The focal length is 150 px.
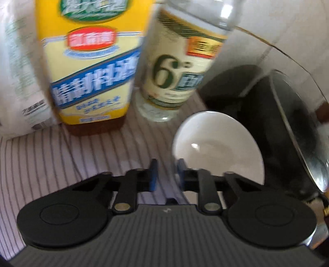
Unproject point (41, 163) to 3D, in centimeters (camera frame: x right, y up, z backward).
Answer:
(-13.2, -3.8, -12.1)

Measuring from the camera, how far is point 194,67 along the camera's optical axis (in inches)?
4.85

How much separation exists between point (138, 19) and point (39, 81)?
4.14 inches

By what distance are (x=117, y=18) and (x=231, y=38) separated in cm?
19.7

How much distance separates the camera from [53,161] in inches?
5.04

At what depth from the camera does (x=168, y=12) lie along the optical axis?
88 mm

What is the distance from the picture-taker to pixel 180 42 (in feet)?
0.337

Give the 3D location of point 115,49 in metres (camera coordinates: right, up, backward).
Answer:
(-0.030, 0.047, -0.080)

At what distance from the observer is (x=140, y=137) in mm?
176

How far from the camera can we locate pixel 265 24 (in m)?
0.173

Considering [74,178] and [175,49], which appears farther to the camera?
[74,178]

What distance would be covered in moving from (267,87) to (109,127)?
219 millimetres

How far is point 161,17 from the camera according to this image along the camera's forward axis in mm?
93

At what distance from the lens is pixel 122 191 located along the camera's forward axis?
72 mm

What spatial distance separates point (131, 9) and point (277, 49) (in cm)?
34.8

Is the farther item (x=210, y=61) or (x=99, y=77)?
(x=210, y=61)

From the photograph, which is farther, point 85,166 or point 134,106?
point 134,106
